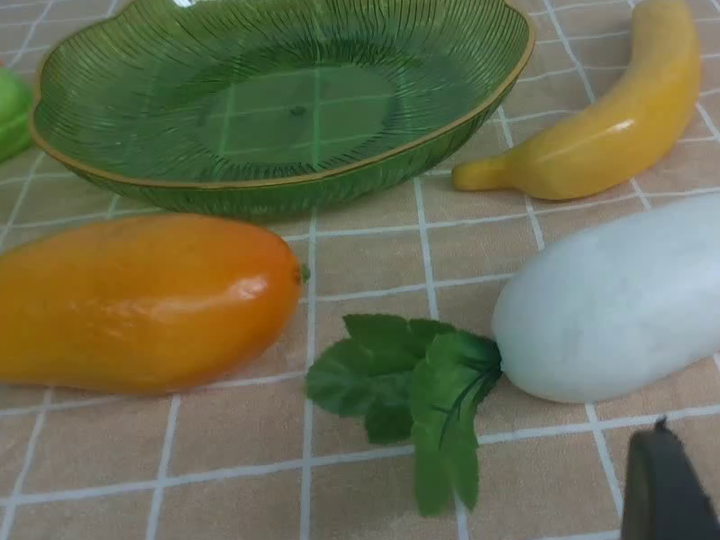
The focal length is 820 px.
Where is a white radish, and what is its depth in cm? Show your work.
Position in the image: (657, 288)
Edge pixels: (627, 216), (692, 362)
Size in the image = √((692 - 627)² + (362 - 216)²) = 160 px
True size ≈ 5.2 cm
Distance from the camera = focal length × true size / size in the image = 820 × 5.2 / 160 = 26.6 cm
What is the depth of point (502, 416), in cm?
27.6
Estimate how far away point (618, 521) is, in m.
0.244
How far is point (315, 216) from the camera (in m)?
0.368
